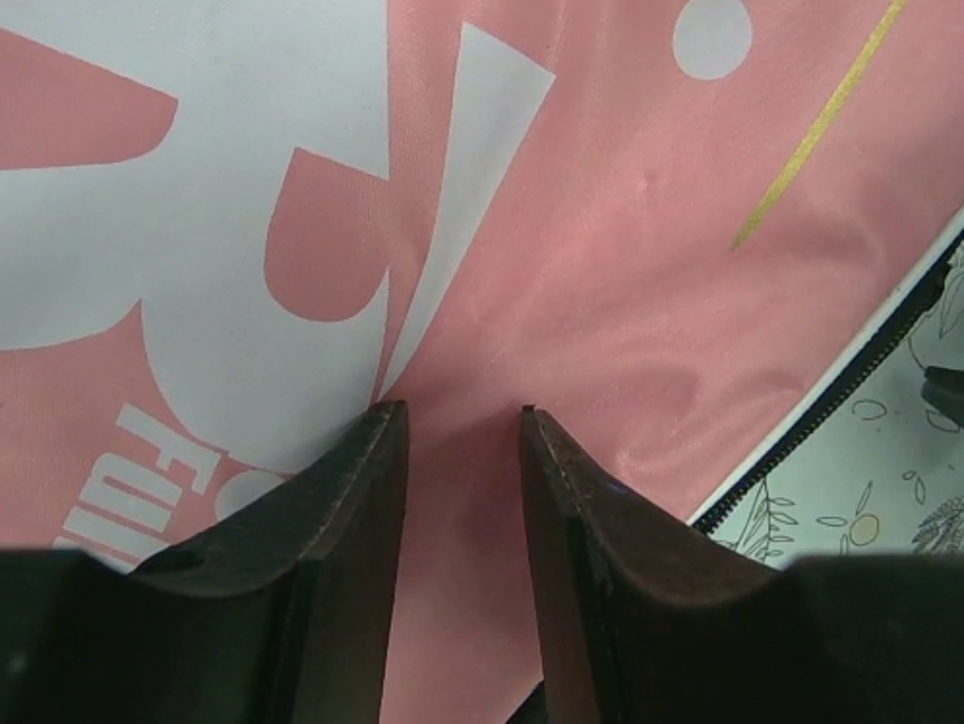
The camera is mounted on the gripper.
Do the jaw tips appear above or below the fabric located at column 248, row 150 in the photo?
Below
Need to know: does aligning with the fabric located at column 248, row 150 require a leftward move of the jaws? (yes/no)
Yes
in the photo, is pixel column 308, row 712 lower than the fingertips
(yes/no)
Yes
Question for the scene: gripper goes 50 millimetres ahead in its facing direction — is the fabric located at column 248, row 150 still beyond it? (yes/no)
No
